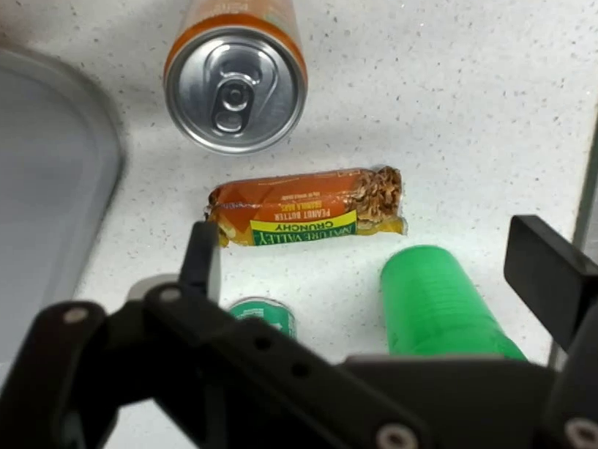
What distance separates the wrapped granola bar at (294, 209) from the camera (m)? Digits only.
0.329
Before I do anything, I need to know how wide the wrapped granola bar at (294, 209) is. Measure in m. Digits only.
0.043
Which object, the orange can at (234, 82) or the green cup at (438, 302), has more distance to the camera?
green cup
